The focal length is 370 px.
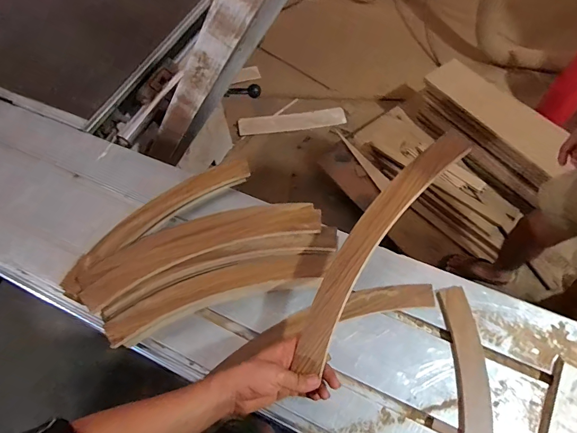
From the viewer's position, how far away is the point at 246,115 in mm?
2137

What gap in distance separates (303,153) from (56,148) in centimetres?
127.0

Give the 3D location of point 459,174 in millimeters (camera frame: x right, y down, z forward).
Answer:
(776, -192, 1677)

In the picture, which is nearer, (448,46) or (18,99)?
(18,99)

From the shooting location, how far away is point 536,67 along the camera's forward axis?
2.152 metres

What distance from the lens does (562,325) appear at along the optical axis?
0.684 meters

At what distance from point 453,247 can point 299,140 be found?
0.975 meters

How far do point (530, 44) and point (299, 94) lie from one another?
1328 mm

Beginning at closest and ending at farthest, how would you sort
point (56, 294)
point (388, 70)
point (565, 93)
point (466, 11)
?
1. point (56, 294)
2. point (565, 93)
3. point (466, 11)
4. point (388, 70)

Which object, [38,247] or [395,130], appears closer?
[38,247]

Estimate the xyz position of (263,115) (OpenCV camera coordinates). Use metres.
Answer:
(-0.149, -0.593, 2.174)

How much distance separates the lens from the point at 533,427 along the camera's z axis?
0.603 meters

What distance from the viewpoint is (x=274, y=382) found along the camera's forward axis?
0.511m

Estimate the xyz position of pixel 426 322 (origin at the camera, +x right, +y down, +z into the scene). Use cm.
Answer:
(26.3, 20.1, 70.2)

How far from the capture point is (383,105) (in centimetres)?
201.7

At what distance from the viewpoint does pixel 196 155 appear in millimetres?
1780

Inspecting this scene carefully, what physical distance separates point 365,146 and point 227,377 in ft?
5.103

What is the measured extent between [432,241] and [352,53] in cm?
147.4

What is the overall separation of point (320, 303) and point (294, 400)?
0.664 ft

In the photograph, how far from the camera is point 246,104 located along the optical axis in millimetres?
2129

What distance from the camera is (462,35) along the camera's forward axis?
6.909ft

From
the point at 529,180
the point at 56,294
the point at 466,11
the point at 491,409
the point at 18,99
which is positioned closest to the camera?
the point at 491,409

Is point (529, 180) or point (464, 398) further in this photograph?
point (529, 180)
